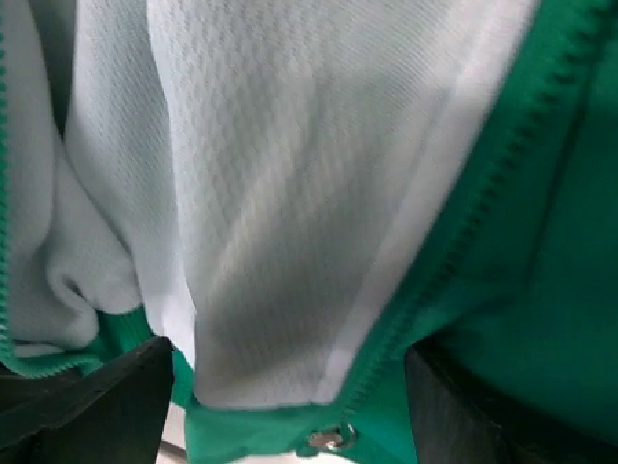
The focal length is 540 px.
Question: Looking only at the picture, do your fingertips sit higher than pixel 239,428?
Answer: Yes.

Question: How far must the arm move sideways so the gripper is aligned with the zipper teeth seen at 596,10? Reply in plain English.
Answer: About 4.8 cm right.

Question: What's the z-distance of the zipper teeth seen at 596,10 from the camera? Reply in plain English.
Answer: Roughly 7.8 cm.

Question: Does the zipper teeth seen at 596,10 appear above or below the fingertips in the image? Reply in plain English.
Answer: In the image, the zipper teeth seen at 596,10 is above the fingertips.

